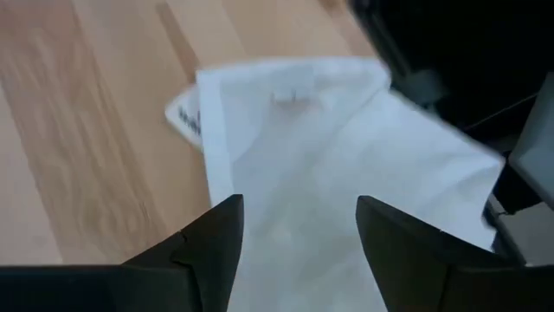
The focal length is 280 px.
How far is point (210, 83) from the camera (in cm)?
17.9
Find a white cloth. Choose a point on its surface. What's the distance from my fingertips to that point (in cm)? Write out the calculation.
Where the fingertips would meet: at (304, 207), depth ≈ 11.0 cm
White cloth: at (329, 173), depth ≈ 15.3 cm
Forward = object depth - fingertip depth = 15.3 - 11.0 = 4.3 cm
Right of the fingertips ≈ 1.8 cm
Down from the fingertips ≈ -1.1 cm
Straight-line distance = √(forward² + right² + down²) = √(4.3² + 1.8² + (-1.1)²) = 4.8 cm
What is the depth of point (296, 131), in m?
0.17
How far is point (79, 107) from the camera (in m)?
0.16
